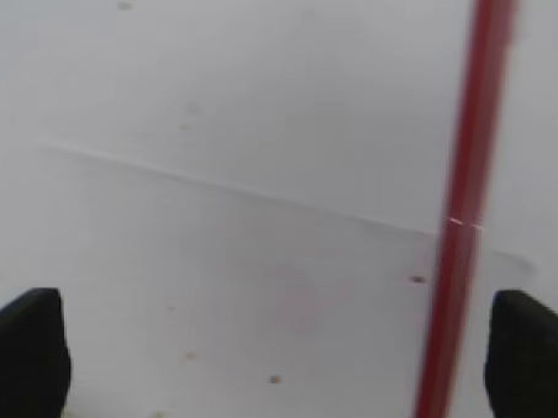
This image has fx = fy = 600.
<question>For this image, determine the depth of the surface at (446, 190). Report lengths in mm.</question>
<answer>roughly 186 millimeters</answer>
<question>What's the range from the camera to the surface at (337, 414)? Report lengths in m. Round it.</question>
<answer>roughly 0.22 meters</answer>
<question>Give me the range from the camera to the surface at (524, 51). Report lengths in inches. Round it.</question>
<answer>roughly 7 inches</answer>
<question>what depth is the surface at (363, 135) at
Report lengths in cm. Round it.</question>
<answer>roughly 18 centimeters</answer>
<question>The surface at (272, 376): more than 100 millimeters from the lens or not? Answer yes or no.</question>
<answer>yes</answer>
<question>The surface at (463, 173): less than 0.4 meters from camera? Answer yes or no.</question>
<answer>yes</answer>
